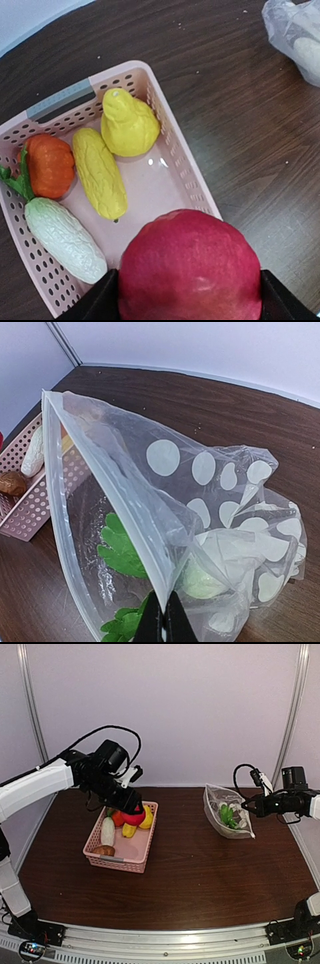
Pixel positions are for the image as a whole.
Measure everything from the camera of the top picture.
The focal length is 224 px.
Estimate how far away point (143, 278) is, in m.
0.076
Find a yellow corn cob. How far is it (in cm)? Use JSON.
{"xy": [99, 172], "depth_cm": 23.3}
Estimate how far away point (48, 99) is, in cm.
20.2
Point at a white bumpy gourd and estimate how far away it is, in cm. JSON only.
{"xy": [63, 240], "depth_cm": 21.3}
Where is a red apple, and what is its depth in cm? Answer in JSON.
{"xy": [188, 270], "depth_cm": 7.4}
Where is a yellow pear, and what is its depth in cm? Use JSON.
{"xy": [130, 123], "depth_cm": 22.6}
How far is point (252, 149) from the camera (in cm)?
31.3
